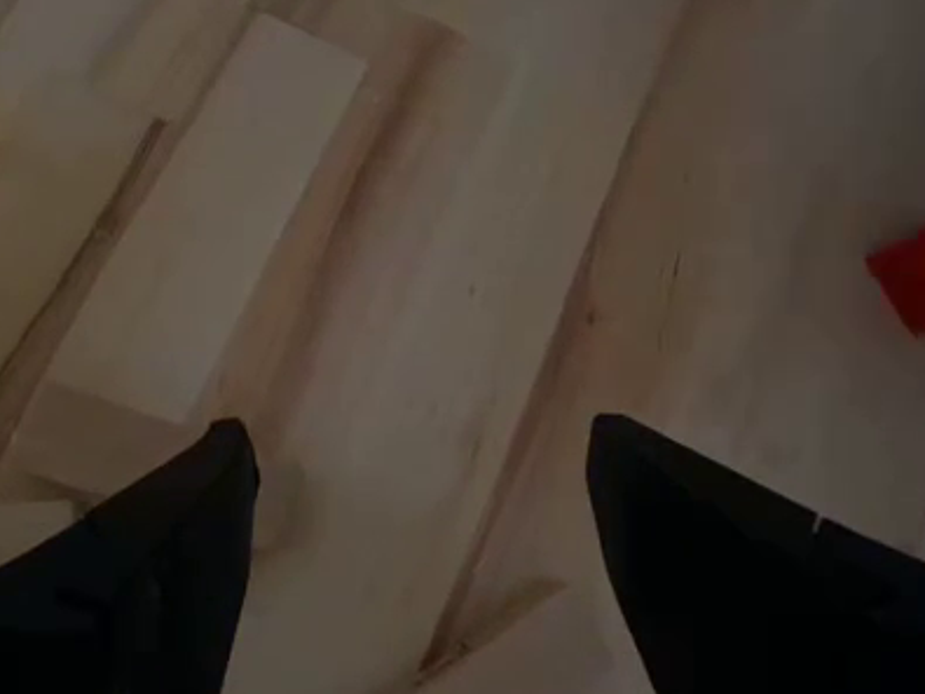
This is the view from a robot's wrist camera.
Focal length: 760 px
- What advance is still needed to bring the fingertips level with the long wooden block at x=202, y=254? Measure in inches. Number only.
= 5.3
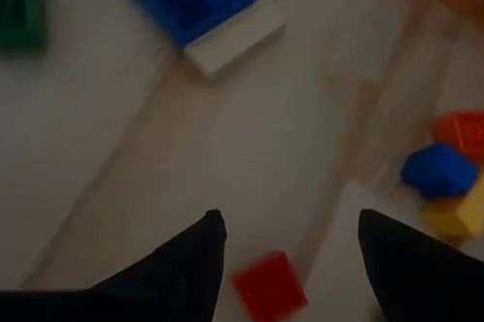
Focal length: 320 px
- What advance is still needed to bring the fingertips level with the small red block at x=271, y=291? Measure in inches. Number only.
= 1.6
